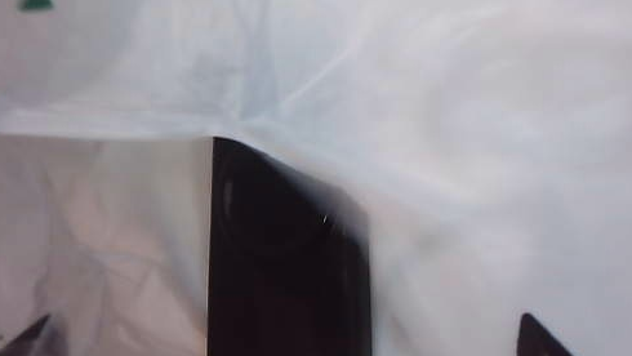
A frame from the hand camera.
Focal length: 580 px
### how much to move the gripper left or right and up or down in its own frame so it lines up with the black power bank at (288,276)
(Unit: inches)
The alignment correction needed for the black power bank at (288,276) in the gripper frame is 0.6 in left and 3.9 in down.

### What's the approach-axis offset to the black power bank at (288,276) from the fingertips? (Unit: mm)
Still 99 mm.

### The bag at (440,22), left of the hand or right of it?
That's right.

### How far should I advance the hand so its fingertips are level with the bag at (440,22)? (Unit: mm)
Approx. 155 mm.

